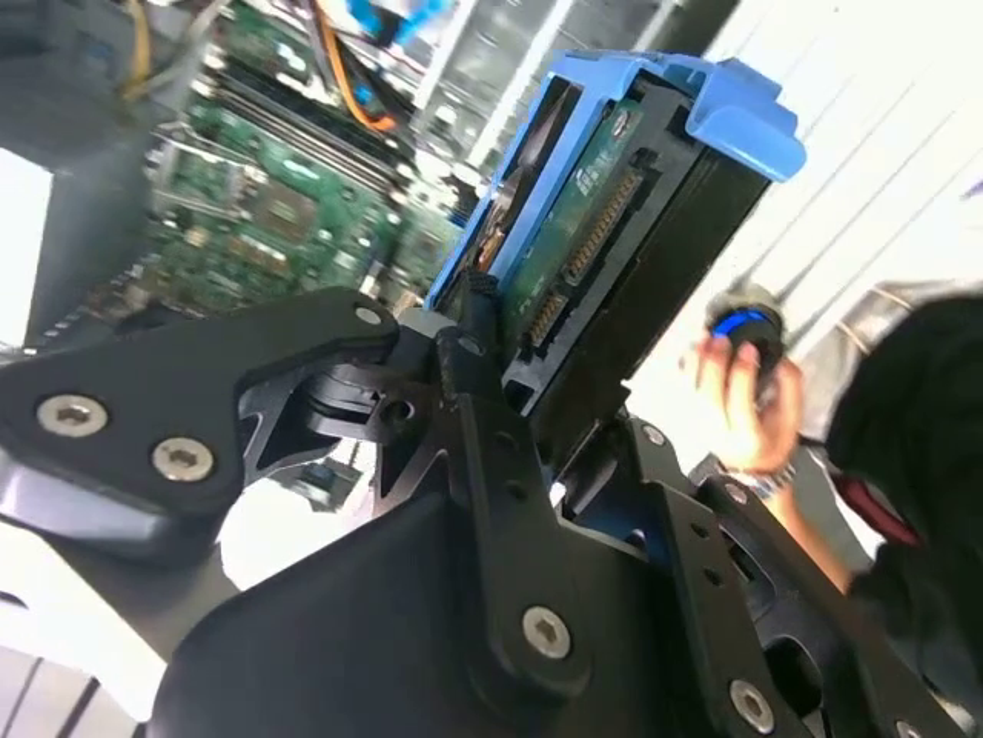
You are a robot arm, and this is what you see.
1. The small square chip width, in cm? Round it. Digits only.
4
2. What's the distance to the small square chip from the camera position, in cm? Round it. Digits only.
47
